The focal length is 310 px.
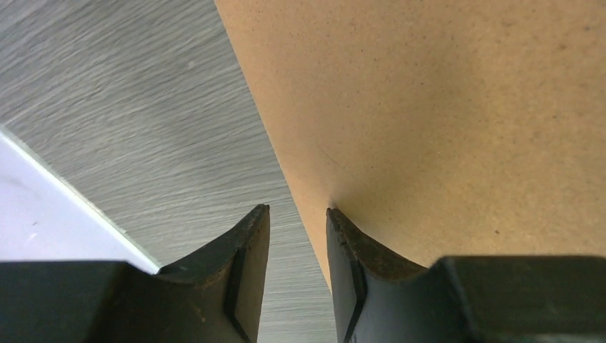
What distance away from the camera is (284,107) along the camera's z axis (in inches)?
5.73

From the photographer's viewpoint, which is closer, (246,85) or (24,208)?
(246,85)

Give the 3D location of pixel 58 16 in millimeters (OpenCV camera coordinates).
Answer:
(-107, -69, 135)

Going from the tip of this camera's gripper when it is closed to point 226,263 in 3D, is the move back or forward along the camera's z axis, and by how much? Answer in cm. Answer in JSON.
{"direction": "back", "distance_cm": 7.2}

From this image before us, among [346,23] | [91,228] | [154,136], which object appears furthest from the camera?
[91,228]

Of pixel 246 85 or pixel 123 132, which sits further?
pixel 123 132

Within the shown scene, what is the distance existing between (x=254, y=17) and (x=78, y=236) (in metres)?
0.29

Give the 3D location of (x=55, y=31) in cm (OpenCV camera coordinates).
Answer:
(-11.3, -6.5, 13.9)

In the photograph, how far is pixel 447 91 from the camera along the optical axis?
0.13 meters

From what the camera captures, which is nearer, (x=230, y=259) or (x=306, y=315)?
(x=230, y=259)

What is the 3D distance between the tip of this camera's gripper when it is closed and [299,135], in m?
0.04

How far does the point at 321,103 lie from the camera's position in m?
0.14

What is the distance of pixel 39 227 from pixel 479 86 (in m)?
0.35

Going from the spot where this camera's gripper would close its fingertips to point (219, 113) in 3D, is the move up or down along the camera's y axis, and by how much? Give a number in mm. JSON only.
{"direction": "up", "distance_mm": 47}

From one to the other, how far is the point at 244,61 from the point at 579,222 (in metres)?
0.18

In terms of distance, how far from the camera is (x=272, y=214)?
7.70 inches

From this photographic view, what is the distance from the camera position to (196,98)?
0.15m

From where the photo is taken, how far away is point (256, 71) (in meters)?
0.14

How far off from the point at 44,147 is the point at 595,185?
1.002 feet

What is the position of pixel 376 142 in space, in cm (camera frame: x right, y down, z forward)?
(3.6, -1.5, 14.9)

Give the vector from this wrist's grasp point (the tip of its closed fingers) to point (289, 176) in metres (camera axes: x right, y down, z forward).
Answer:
(-0.005, -0.016, 0.022)

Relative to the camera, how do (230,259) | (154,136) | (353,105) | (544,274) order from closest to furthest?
(544,274) < (230,259) < (353,105) < (154,136)

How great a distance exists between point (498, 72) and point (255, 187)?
13.1cm

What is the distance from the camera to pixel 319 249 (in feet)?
0.67

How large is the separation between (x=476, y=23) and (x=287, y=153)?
0.10m

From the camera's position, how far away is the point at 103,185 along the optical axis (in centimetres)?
20.9

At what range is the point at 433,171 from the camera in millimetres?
155
